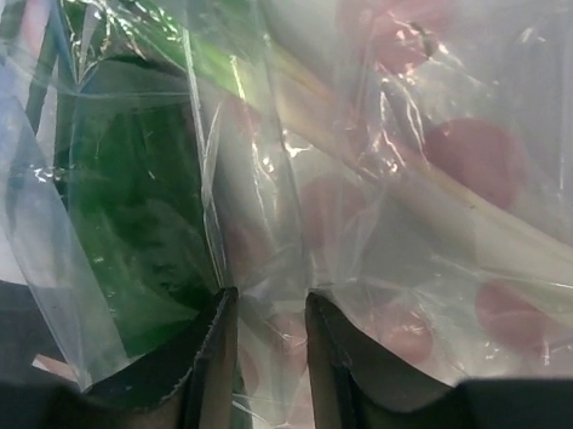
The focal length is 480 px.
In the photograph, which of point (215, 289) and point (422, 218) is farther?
point (215, 289)

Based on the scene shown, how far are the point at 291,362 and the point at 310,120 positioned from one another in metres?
0.079

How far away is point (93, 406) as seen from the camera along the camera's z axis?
0.037 m

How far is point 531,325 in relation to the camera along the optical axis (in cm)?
12.5

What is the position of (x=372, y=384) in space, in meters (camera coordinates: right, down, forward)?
(0.013, 0.026, 0.071)

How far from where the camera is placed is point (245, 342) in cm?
15.4

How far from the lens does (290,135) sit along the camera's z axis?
0.139 meters

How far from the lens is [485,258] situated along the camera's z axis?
12.3cm

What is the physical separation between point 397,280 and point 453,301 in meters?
0.016

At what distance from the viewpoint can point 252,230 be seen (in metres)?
0.148

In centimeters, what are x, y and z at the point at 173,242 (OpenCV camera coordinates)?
(-3.7, 0.9, 14.8)

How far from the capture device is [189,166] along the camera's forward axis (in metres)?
0.148

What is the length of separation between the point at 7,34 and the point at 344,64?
0.117 m

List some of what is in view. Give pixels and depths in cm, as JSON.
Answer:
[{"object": "pink-spotted bag", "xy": [405, 182], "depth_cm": 12.8}]

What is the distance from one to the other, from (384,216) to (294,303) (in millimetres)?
42

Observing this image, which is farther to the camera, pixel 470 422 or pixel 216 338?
pixel 216 338

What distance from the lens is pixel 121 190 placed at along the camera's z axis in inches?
5.69

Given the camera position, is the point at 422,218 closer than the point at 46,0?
Yes
